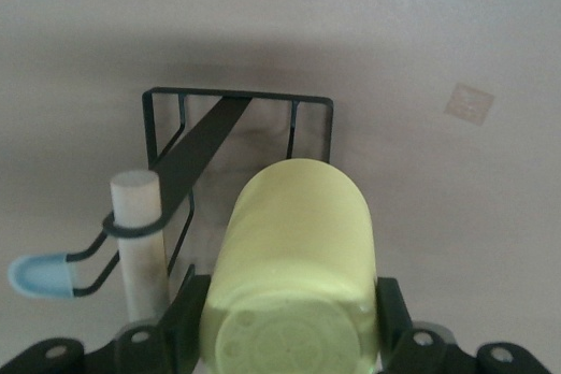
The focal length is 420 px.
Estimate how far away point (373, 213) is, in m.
0.324
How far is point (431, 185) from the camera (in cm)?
31.5
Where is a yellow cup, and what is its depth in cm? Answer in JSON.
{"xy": [289, 324], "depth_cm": 12.7}
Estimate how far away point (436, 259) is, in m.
0.337
